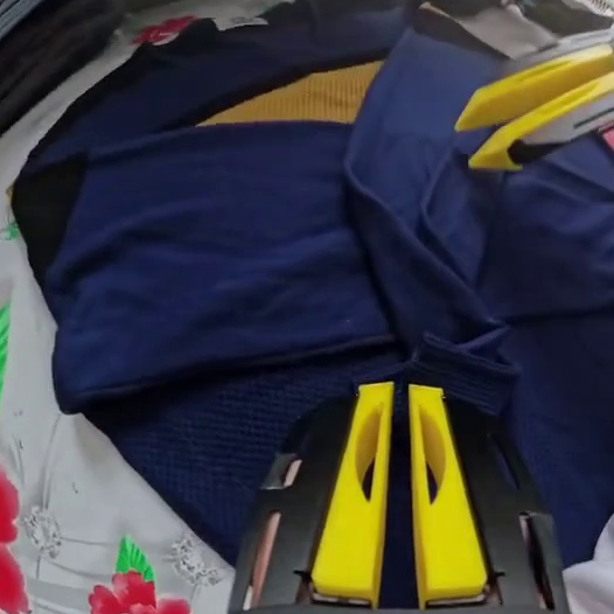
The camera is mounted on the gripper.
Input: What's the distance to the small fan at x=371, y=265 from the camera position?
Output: This image doesn't seem to have a small fan in it.
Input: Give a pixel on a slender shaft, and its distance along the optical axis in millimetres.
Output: I don't see a slender shaft.
Input: hey which is further back, the surface at x=460, y=513 or the navy long sleeve at x=228, y=250
Output: The navy long sleeve at x=228, y=250
